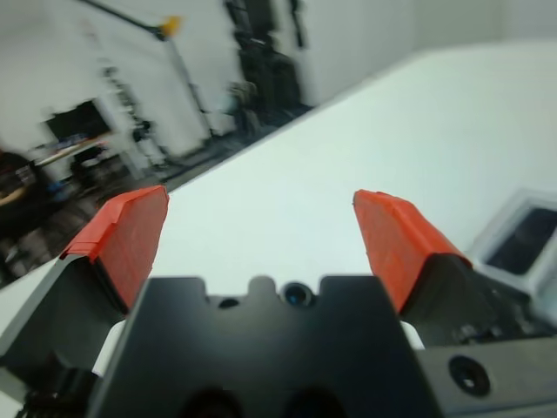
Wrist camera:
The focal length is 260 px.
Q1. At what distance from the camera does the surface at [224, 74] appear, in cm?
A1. about 349.4 cm

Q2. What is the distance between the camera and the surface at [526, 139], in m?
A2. about 0.332 m

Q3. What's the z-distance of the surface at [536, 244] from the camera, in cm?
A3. about 19.2 cm

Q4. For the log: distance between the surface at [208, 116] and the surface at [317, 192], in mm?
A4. about 3675 mm

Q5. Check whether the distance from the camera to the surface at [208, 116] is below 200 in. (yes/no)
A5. yes

